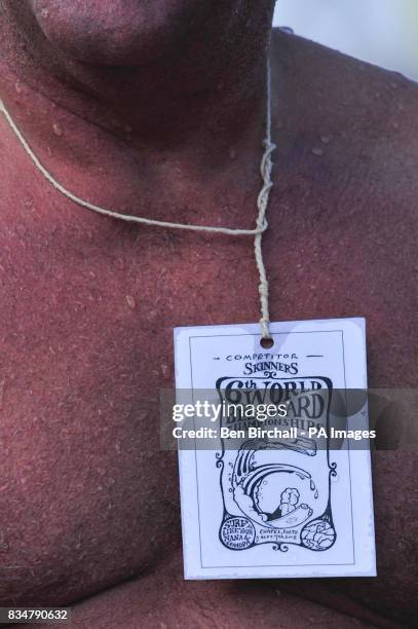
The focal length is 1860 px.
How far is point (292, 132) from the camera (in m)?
1.128
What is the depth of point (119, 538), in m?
1.032
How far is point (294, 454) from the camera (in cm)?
103.3
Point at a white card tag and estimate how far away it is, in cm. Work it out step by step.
Pixel: (281, 463)
Edges: (271, 325), (281, 576)
Apparent size = √((281 − 271)² + (576 − 325)²) = 251 px
True size ≈ 13.9 cm
Depth = focal length × true size ÷ apparent size = 1860 × 13.9 ÷ 251 = 103.0 cm
